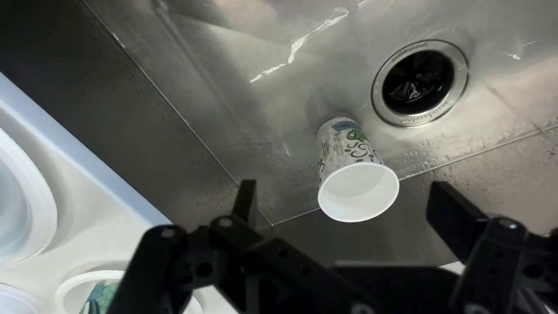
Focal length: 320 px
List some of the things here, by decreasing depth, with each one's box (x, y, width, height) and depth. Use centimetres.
metal sink drain: [371, 41, 97, 85]; 39.8 cm
white paper cup: [317, 117, 82, 105]; 35.9 cm
white paper cup: [54, 270, 71, 44]; 32.7 cm

